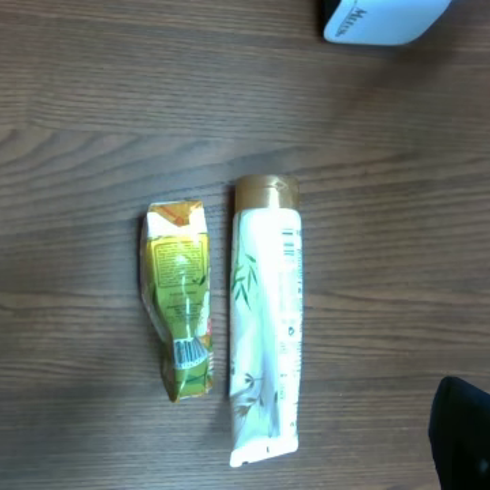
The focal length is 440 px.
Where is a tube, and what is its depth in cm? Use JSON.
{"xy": [267, 225], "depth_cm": 30.9}
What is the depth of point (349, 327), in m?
0.368
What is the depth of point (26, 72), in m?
0.335
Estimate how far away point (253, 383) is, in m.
0.312
